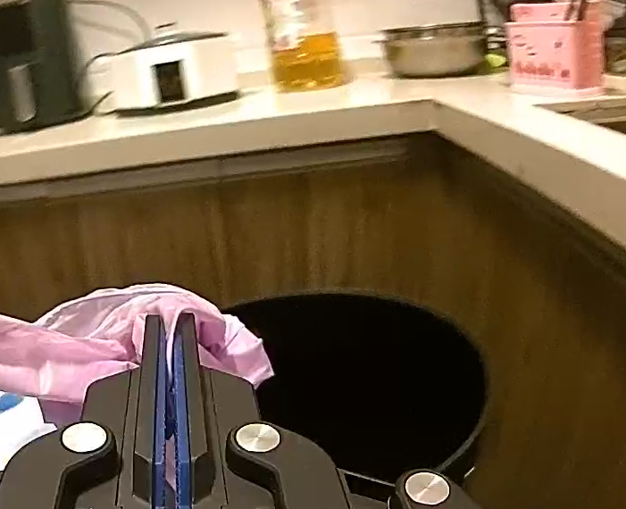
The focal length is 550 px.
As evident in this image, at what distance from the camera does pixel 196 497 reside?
75mm

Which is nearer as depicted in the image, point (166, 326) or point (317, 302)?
point (166, 326)

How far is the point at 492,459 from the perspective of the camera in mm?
711

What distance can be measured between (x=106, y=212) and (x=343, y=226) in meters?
0.38

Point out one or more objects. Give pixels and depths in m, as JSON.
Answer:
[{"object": "thin pink bag", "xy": [84, 344], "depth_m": 0.127}, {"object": "dark round bin", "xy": [363, 379], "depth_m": 0.422}]

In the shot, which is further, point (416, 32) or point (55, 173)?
point (416, 32)

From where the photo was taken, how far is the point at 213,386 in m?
0.10

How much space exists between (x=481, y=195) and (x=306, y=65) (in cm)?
53.5

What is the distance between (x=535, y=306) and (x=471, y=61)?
27.63 inches

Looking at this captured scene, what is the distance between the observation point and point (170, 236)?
0.84 m

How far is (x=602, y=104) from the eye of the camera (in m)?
0.68

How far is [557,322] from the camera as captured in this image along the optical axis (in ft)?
1.69

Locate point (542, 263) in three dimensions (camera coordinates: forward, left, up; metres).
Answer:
(0.547, -0.248, -0.015)

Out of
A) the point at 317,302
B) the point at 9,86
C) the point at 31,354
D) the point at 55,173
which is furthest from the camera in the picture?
the point at 9,86

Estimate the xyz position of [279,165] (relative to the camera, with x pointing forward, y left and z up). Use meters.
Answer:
(0.821, 0.049, 0.134)

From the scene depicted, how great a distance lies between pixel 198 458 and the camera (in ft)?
0.27

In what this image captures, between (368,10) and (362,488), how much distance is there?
134.0 cm

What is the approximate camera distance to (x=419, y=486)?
7.7 centimetres
